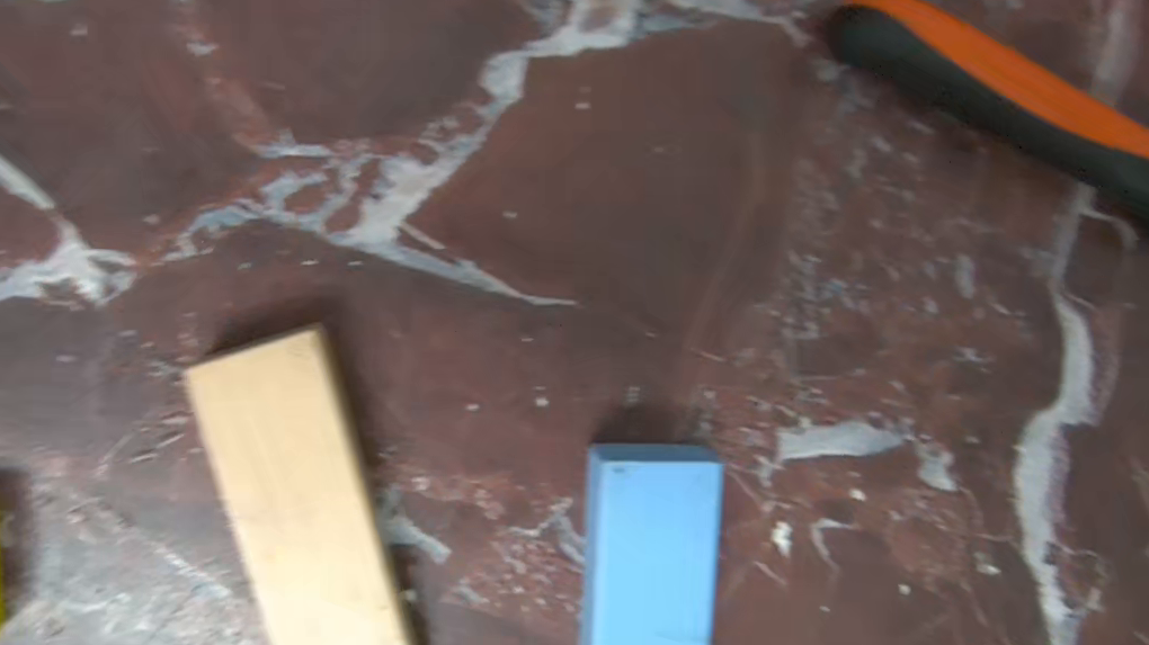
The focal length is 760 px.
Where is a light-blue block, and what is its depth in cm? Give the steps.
Pixel: (651, 582)
Edges: (584, 583), (715, 589)
Size in the image = sqrt((715 - 584)^2 + (589 - 583)^2) = 131 px
True size: about 3.1 cm
Depth = focal length * true size / size in the image = 760 * 3.1 / 131 = 18.0 cm
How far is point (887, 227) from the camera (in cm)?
18.8
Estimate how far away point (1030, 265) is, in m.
0.193
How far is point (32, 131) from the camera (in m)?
0.169
